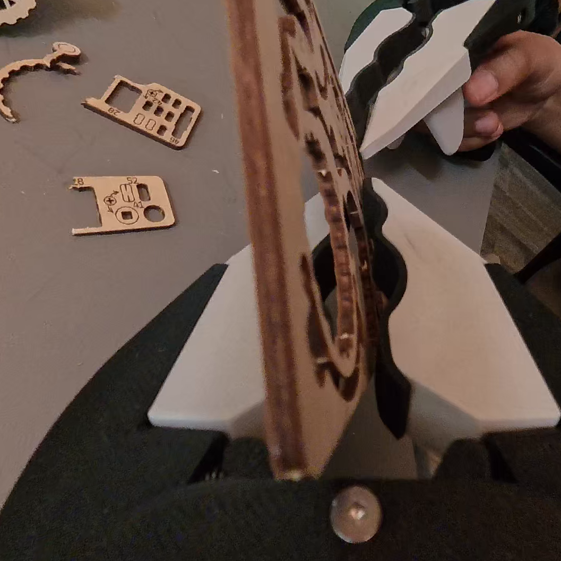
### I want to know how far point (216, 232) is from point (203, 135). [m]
Roughly 0.050 meters

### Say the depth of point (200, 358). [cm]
Roughly 8.0 centimeters

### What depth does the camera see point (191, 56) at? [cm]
Roughly 21.0 centimeters

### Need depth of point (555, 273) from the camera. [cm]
Roughly 26.9 centimeters

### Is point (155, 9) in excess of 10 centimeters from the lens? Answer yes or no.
Yes

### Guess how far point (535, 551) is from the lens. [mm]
Roughly 47 millimeters

